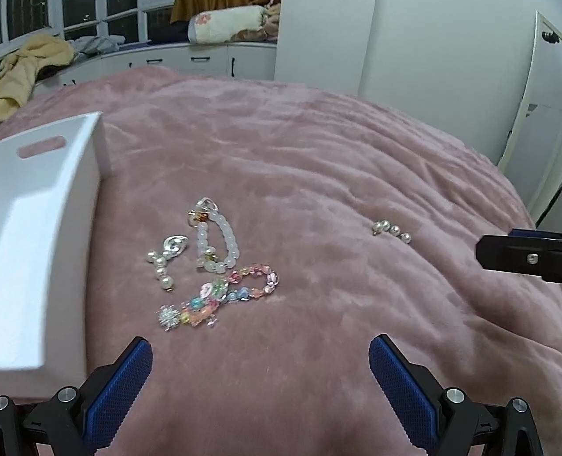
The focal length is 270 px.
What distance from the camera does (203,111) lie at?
47.9cm

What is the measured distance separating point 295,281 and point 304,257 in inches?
1.14

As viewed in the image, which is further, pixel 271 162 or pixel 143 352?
pixel 271 162

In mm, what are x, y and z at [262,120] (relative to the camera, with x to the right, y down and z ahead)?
(-30, -194, 460)

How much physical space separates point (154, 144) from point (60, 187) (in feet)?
0.79

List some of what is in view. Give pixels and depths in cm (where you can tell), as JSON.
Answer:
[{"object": "pearl string", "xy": [391, 229]}, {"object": "colourful bead bracelet", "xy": [231, 290]}, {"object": "yellow garment", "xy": [22, 74]}, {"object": "white door", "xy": [541, 105]}, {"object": "pearl earring", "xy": [163, 259], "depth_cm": 23.4}, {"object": "white bead bracelet", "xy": [217, 239]}]

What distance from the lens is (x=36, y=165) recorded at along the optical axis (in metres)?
0.24

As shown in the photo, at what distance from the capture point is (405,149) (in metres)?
0.43

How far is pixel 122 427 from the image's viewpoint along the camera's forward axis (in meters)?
0.12

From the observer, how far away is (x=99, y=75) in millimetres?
1474

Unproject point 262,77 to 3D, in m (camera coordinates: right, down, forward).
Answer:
(-0.092, -0.895, 1.414)

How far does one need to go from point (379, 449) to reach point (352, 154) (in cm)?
37.7

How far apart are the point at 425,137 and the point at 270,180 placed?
0.39 metres

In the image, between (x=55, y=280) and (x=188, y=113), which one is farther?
(x=188, y=113)

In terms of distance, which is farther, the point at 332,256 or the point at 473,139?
the point at 473,139

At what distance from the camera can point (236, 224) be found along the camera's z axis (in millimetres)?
276

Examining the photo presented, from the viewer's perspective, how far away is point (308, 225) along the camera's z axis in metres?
0.28

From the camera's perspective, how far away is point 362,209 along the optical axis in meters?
0.31
